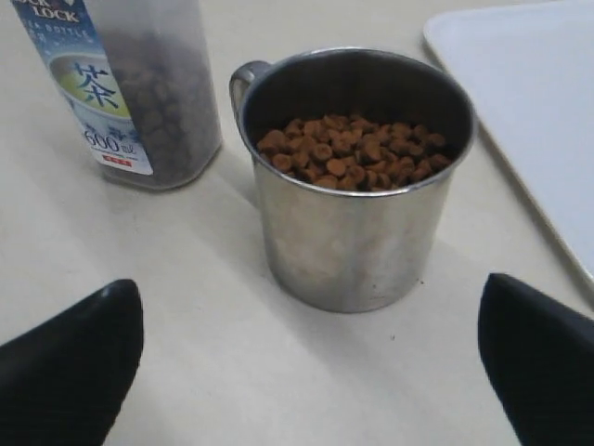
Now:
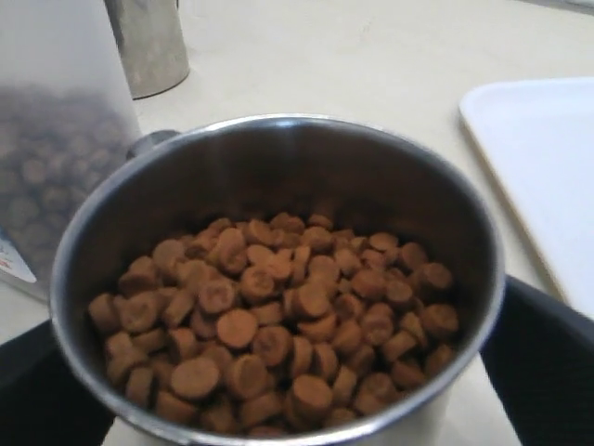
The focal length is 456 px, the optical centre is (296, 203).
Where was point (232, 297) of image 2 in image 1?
[331, 152]
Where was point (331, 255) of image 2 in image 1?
[374, 133]
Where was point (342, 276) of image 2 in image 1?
[381, 145]
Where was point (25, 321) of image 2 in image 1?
[142, 201]
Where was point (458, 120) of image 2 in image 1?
[421, 42]
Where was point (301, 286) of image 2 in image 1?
[363, 147]
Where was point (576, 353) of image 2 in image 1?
on the gripper
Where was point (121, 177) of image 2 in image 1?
[254, 90]
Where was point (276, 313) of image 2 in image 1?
[353, 161]
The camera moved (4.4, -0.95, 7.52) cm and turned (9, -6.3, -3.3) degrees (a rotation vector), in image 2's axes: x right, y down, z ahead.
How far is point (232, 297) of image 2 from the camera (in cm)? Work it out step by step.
Match in image 1: (331, 152)
Lens distortion: small
Corrected for the turn = (331, 152) rotated by (-9, 6.3, 3.3) degrees = (383, 227)
Shift in x = 383 − 232 = 151 px
Pixels from centre = 383 − 296 = 87 px
Depth = (focal length × move right − pixels from centre × move ahead) / shift = (456 × 4.4 − 87 × 7.52) / 151 = (2006.4 − 654.24) / 151 = 1352.16 / 151 = 9.0 cm
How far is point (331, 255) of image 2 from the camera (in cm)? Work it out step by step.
Match in image 1: (374, 133)
Lens distortion: small
Corrected for the turn = (374, 133) rotated by (-9, 6.3, 3.3) degrees = (428, 210)
Shift in x = 428 − 331 = 97 px
Pixels from centre = 428 − 296 = 132 px
Depth = (focal length × move right − pixels from centre × move ahead) / shift = (456 × 4.4 − 132 × 7.52) / 97 = (2006.4 − 992.64) / 97 = 1013.76 / 97 = 10.5 cm
